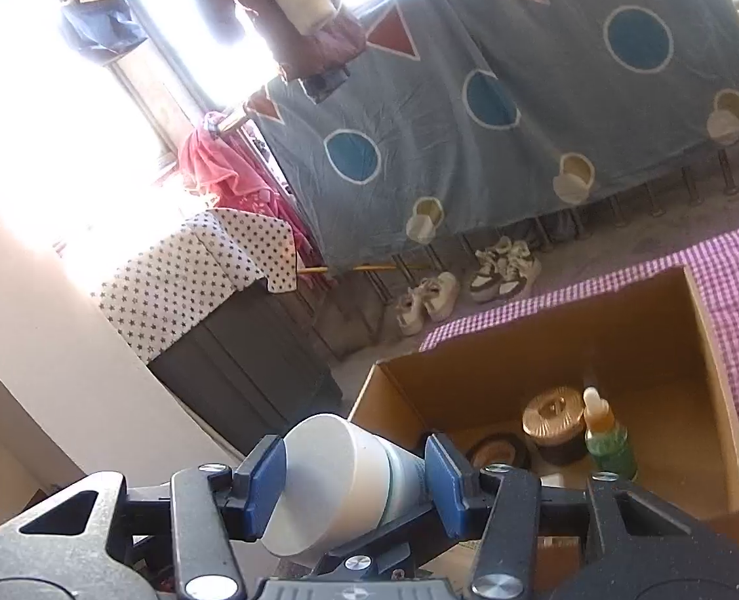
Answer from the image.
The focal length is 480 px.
Operator: please estimate depth for the spot at x=670, y=106
Robot: 1165 mm.
Operator: From this vantage point, how far off is the spot at x=440, y=218?
Robot: 1684 mm.
Operator: How far does the camera sit from the spot at x=650, y=329?
Robot: 340 mm.
Operator: Could you check if the spot at x=71, y=12 is closer to the camera than 490 mm? Yes or no?
Robot: No.
Operator: I'd like the distance from the camera to the spot at x=208, y=351.
Robot: 1190 mm.
Operator: How much distance separates the camera from the spot at x=470, y=308?
Robot: 1602 mm.
Operator: I want to know how far the spot at x=206, y=411 is from the camera.
Robot: 1158 mm.
